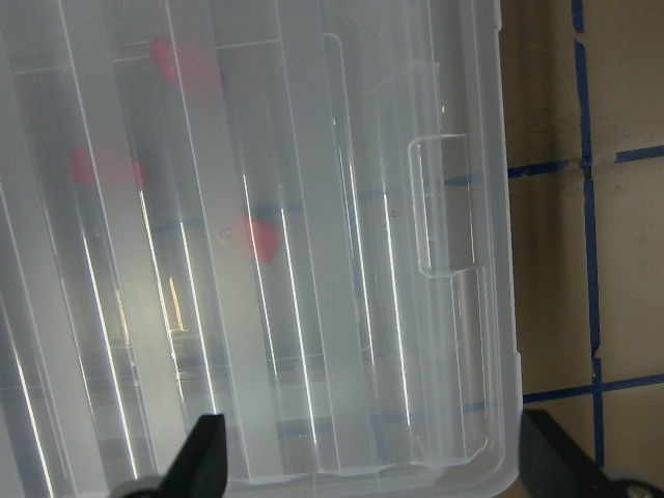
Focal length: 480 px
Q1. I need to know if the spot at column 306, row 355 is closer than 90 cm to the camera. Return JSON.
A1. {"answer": true}

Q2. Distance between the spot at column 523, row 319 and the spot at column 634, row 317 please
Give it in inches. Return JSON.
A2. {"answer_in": 4.6}

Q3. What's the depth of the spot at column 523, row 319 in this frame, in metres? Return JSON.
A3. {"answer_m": 0.496}

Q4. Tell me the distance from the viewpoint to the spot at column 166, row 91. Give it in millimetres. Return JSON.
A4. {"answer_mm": 363}

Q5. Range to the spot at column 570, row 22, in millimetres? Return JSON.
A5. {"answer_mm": 444}

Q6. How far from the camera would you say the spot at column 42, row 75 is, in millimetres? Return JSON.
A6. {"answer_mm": 358}

